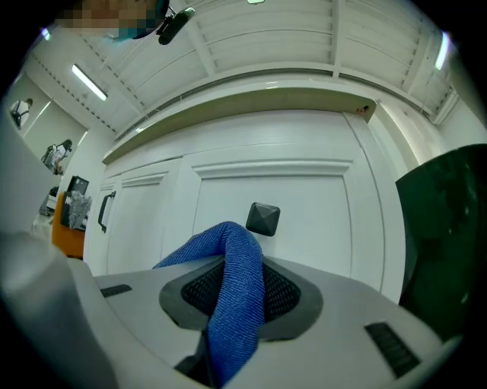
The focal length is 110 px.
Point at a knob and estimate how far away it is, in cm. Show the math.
Pixel: (263, 218)
Edge pixels: (248, 215), (278, 223)
Apparent span = √((278 - 248)² + (223 - 215)²) = 31 px
Actual span ≈ 2.9 cm
Distance from the camera = focal length · actual span / apparent span = 110 · 2.9 / 31 = 10.3 cm
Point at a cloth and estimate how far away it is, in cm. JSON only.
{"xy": [232, 296], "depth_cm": 6.5}
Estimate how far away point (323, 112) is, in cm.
15.1
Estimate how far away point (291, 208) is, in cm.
11.8
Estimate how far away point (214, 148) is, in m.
0.171
